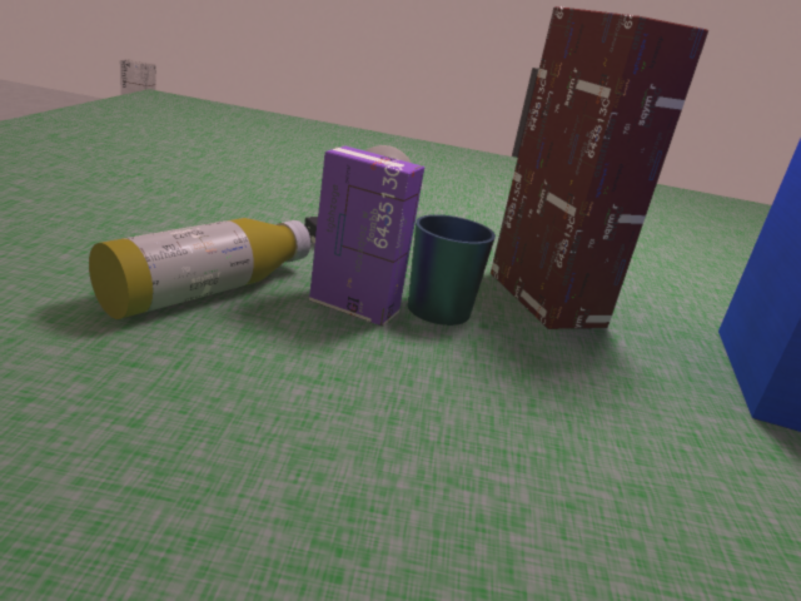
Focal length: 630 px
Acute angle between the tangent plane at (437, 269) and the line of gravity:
4 deg
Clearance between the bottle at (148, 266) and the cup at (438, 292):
7.9 centimetres
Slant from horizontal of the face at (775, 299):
90 deg
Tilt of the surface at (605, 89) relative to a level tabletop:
90 deg
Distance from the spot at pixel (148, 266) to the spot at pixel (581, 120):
29.3 centimetres
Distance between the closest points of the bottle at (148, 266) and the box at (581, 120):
16.1 centimetres
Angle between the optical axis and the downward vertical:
65 deg
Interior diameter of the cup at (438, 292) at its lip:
5.1 centimetres
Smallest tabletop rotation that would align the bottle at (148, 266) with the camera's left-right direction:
50 deg
